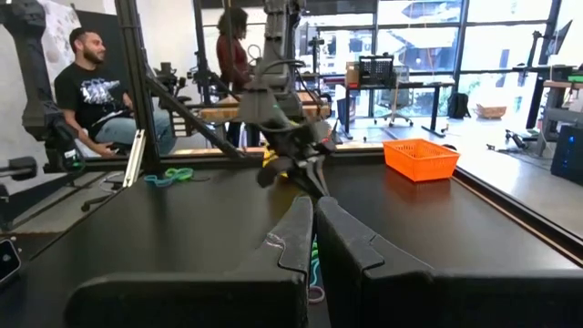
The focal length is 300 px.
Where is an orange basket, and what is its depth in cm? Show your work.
Position in the image: (424, 160)
Endpoints: (385, 160), (456, 160)
Size in pixels = 456 - 385 = 71 px
True size: about 15.5 cm
Depth = focal length * true size / size in pixels = 300 * 15.5 / 71 = 65.5 cm
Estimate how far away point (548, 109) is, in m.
2.88
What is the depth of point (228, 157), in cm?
80.6
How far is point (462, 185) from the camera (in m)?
0.59
